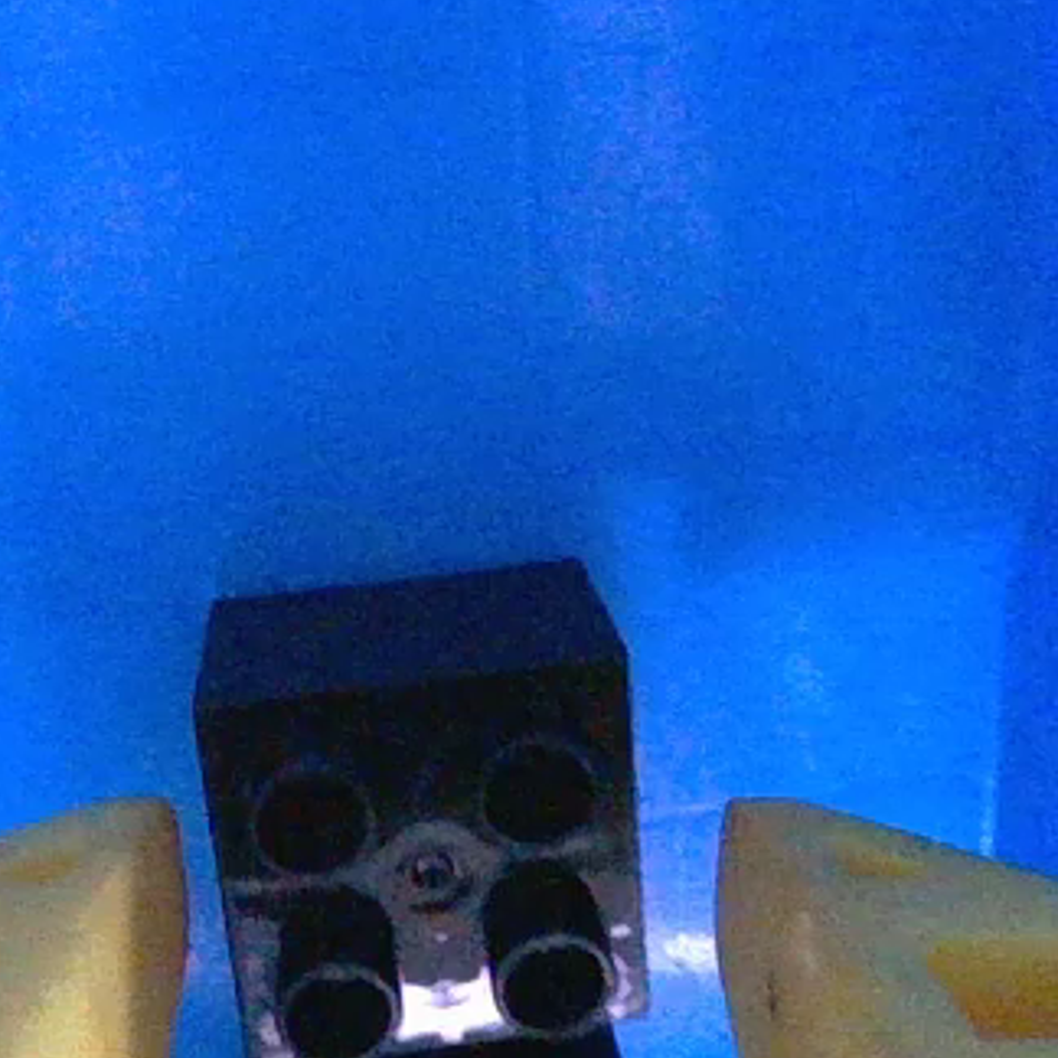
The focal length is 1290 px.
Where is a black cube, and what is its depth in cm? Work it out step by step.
Pixel: (413, 801)
Edge pixels: (398, 582), (452, 1046)
Apparent size = sqrt((452 - 398)^2 + (1046 - 582)^2) = 467 px
True size: about 3.6 cm
Distance from the camera = focal length * true size / apparent size = 1290 * 3.6 / 467 = 9.9 cm
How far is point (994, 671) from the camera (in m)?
0.117
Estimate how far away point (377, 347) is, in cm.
10.6
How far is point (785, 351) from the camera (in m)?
0.108
